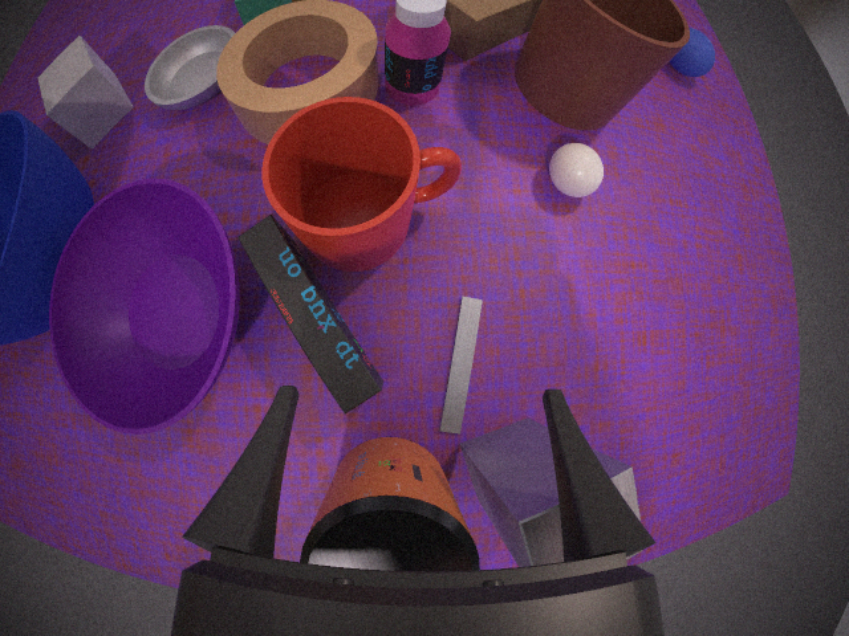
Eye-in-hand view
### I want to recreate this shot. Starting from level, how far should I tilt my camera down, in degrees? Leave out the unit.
83

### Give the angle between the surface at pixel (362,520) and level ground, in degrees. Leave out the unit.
1

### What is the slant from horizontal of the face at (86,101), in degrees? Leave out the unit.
90

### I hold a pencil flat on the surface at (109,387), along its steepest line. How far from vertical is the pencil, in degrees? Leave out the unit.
31

